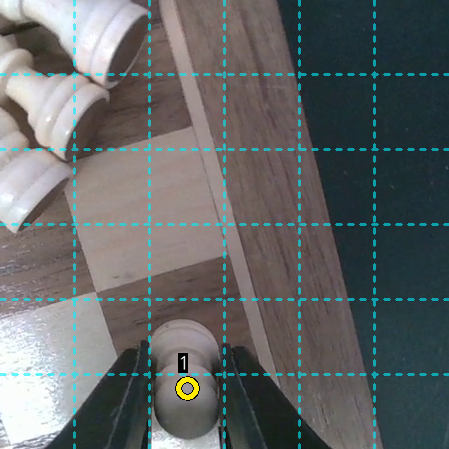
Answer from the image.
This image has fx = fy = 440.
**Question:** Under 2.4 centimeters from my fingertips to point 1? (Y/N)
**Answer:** Y

